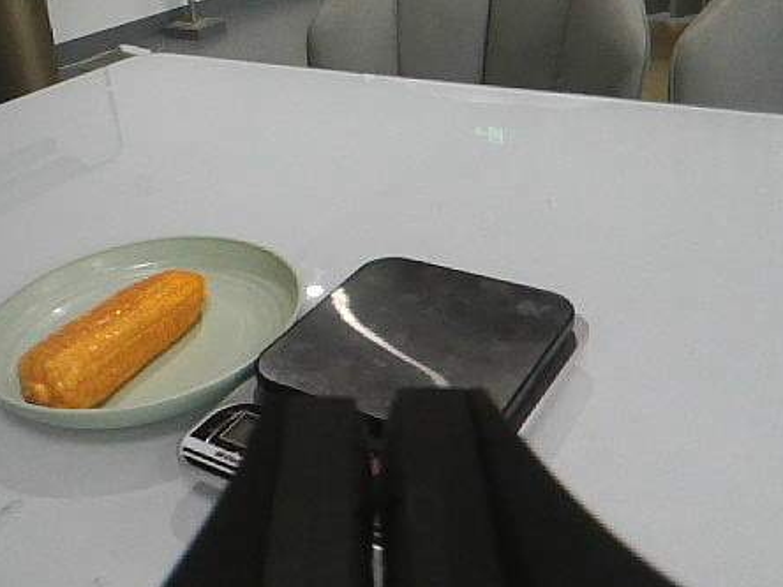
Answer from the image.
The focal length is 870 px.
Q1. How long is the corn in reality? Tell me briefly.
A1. Approximately 12.8 cm.

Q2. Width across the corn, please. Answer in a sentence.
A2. My estimate is 4.5 cm.

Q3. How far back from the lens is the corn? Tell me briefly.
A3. 48.0 cm, roughly.

